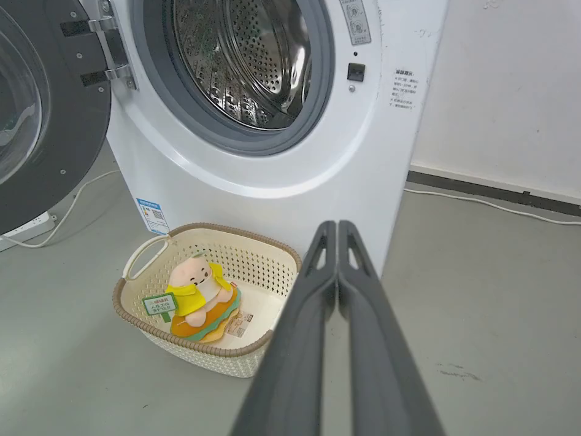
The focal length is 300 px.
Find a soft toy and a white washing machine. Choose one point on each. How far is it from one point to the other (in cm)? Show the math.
Soft toy: at (207, 295), depth ≈ 55.3 cm
White washing machine: at (250, 93), depth ≈ 80.8 cm
Offset in the image plane ≈ 47.2 cm
Depth offset = 80.8 − 55.3 = 25.5 cm
Straight-line distance = √(offset in the image plane² + depth offset²) = √(47.2² + 25.5²) = 53.6 cm
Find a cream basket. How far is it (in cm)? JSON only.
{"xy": [259, 261], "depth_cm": 65.3}
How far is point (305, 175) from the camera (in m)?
0.53
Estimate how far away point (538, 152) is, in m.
0.89
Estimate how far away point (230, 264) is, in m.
0.68
